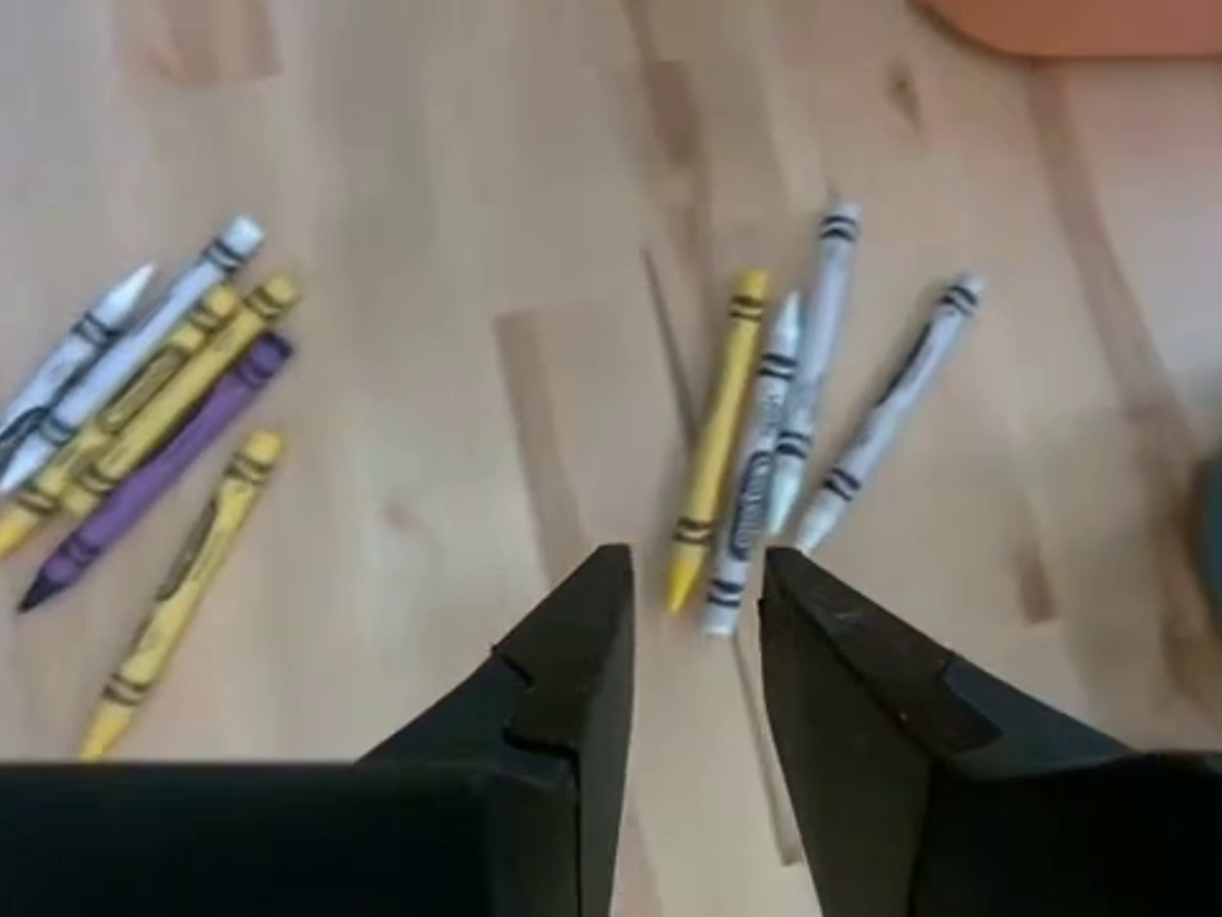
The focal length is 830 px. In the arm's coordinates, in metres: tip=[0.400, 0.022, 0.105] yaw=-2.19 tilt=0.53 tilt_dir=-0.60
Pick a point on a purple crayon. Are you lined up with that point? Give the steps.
Purple crayon: pixel (126, 505)
Spot straight below the gripper: (681, 597)
Offset right in the picture ~ -0.141 m
Offset up in the picture ~ 0.021 m
Picture right, in the arm's axes = (cos(yaw), sin(yaw)) = (cos(-2.19), sin(-2.19)) = (-0.580, -0.814)
Picture up, in the arm's axes = (-sin(yaw), cos(yaw)) = (0.814, -0.580)
Move = offset right * picture right + offset up * picture up = -0.141 * (-0.580, -0.814) + 0.021 * (0.814, -0.580) = (0.099, 0.103) m
Goal = tip + move = (0.400, 0.022) + (0.099, 0.103) = (0.499, 0.125) m
Distance to move = sqrt(0.099**2 + 0.103**2) = 0.143 m
Lined up (within 0.02 m)? 0.143 >= 0.02, so no
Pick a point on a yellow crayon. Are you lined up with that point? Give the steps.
Yellow crayon: pixel (693, 536)
Spot straight below the gripper: (681, 597)
Offset right in the picture ~ 0.003 m
Offset up in the picture ~ 0.015 m
Picture right, in the arm's axes = (cos(yaw), sin(yaw)) = (cos(-2.19), sin(-2.19)) = (-0.580, -0.814)
Picture up, in the arm's axes = (-sin(yaw), cos(yaw)) = (0.814, -0.580)
Move = offset right * picture right + offset up * picture up = 0.003 * (-0.580, -0.814) + 0.015 * (0.814, -0.580) = (0.010, -0.011) m
Goal = tip + move = (0.400, 0.022) + (0.010, -0.011) = (0.410, 0.011) m
Distance to move = sqrt(0.010**2 + (-0.011)**2) = 0.015 m
Lined up (within 0.02 m)? 0.015 < 0.02, so yes
